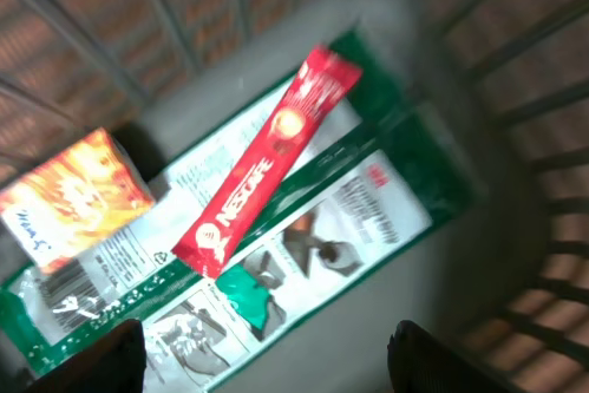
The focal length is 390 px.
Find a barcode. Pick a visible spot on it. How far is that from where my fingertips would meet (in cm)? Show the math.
Where the fingertips would meet: at (261, 341), depth: about 9.5 cm
Barcode: at (74, 300), depth: about 23.7 cm
Ahead = object depth - fingertip depth = 23.7 - 9.5 = 14.2 cm
Right of the fingertips: about -11.7 cm
Down from the fingertips: about 2.5 cm
Total distance = sqrt(ahead^2 + right^2 + down^2) = sqrt(14.2^2 + (-11.7)^2 + 2.5^2) = 18.6 cm
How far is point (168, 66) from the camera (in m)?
0.210
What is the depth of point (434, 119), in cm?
25.1
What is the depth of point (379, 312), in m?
0.249
